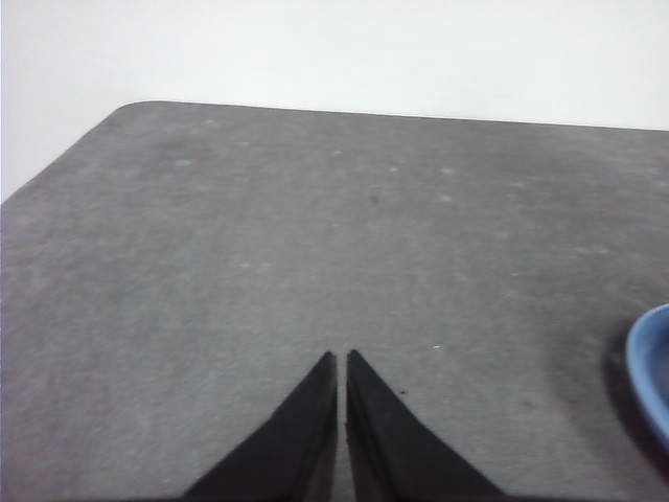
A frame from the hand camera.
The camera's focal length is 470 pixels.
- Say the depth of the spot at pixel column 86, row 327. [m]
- Depth: 0.309 m.
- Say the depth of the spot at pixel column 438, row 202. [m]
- Depth: 0.493 m.
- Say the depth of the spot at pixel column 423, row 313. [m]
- Depth: 0.344 m.
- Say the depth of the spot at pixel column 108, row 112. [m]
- Depth: 0.706 m.
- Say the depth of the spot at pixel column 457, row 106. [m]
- Depth: 0.719 m.
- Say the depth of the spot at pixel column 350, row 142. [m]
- Depth: 0.618 m.
